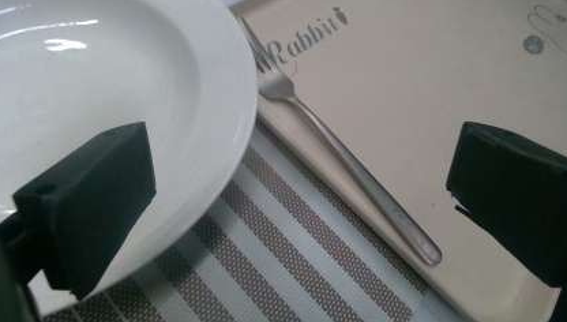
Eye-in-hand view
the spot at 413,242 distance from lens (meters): 0.17
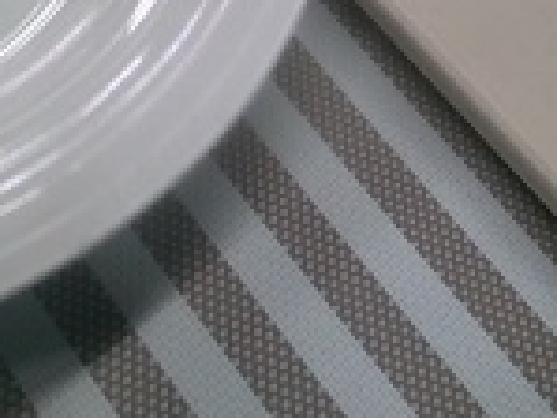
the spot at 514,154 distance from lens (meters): 0.18
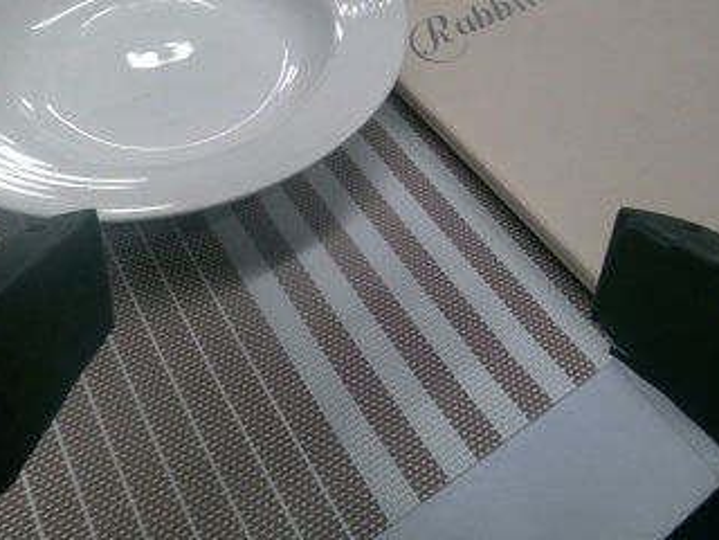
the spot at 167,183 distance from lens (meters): 0.16
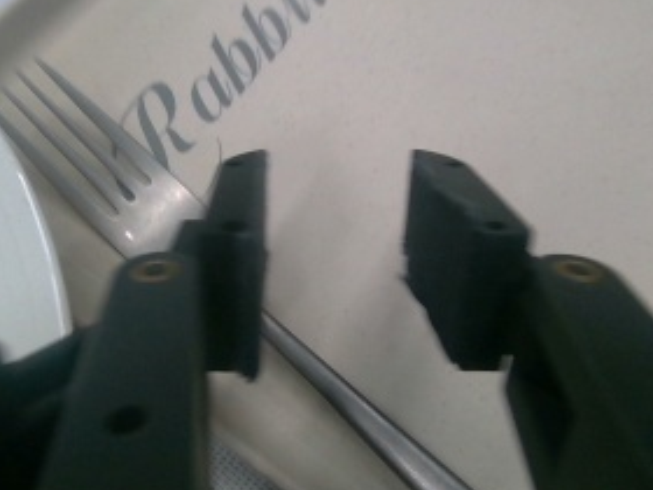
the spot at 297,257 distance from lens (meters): 0.13
